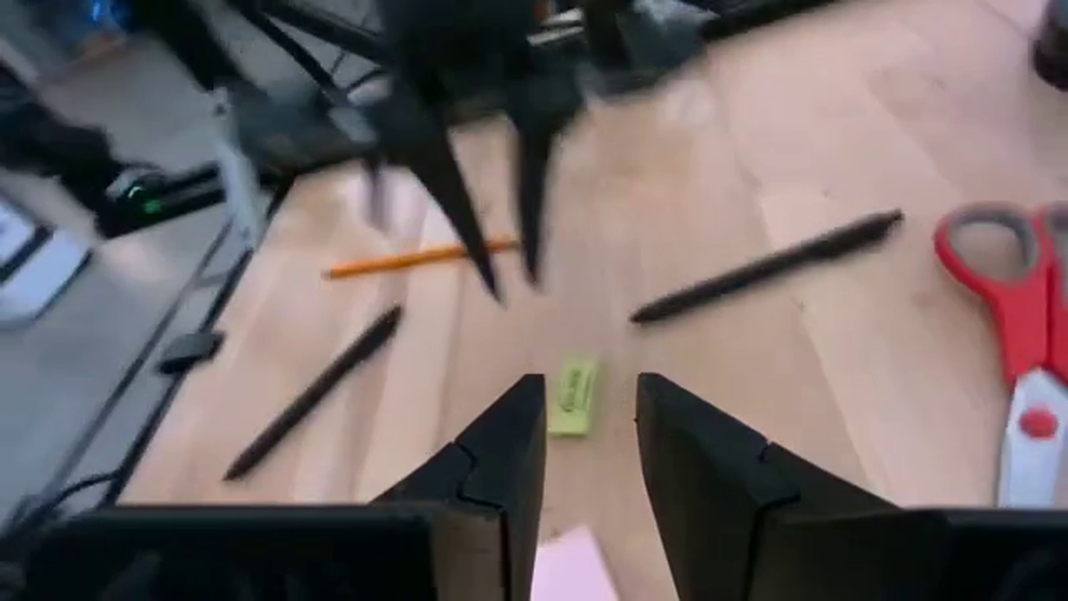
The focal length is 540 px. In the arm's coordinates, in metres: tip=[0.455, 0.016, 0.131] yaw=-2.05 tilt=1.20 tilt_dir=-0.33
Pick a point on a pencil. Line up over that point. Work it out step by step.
Pencil: at (443, 252)
Where the gripper would land: below the picture
Gap right in the picture ~ -0.127 m
Gap up in the picture ~ 0.240 m
Picture right, in the arm's axes = (cos(yaw), sin(yaw)) = (cos(-2.05), sin(-2.05)) = (-0.461, -0.887)
Picture up, in the arm's axes = (-sin(yaw), cos(yaw)) = (0.887, -0.461)
Move = gap right * picture right + gap up * picture up = -0.127 * (-0.461, -0.887) + 0.240 * (0.887, -0.461) = (0.271, 0.002) m
New position = tip + move = (0.455, 0.016) + (0.271, 0.002) = (0.726, 0.018) m
Length of the move = sqrt(0.271**2 + 0.002**2) = 0.271 m
Lined up before the move (within 0.02 m)? 0.271 >= 0.02, so no
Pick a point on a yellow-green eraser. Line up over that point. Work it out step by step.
Yellow-green eraser: at (573, 403)
Where the gripper would land: below the picture
Gap right in the picture ~ -0.040 m
Gap up in the picture ~ 0.096 m
Picture right, in the arm's axes = (cos(yaw), sin(yaw)) = (cos(-2.05), sin(-2.05)) = (-0.461, -0.887)
Picture up, in the arm's axes = (-sin(yaw), cos(yaw)) = (0.887, -0.461)
Move = gap right * picture right + gap up * picture up = -0.040 * (-0.461, -0.887) + 0.096 * (0.887, -0.461) = (0.104, -0.009) m
New position = tip + move = (0.455, 0.016) + (0.104, -0.009) = (0.559, 0.007) m
Length of the move = sqrt(0.104**2 + (-0.009)**2) = 0.104 m
Lined up before the move (within 0.02 m)? 0.104 >= 0.02, so no
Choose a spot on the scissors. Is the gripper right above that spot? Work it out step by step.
Scissors: at (1025, 297)
Where the gripper would land: below the picture
Gap right in the picture ~ 0.154 m
Gap up in the picture ~ 0.092 m
Picture right, in the arm's axes = (cos(yaw), sin(yaw)) = (cos(-2.05), sin(-2.05)) = (-0.461, -0.887)
Picture up, in the arm's axes = (-sin(yaw), cos(yaw)) = (0.887, -0.461)
Move = gap right * picture right + gap up * picture up = 0.154 * (-0.461, -0.887) + 0.092 * (0.887, -0.461) = (0.011, -0.179) m
New position = tip + move = (0.455, 0.016) + (0.011, -0.179) = (0.466, -0.163) m
Length of the move = sqrt(0.011**2 + (-0.179)**2) = 0.179 m
Lined up (within 0.02 m)? 0.179 >= 0.02, so no
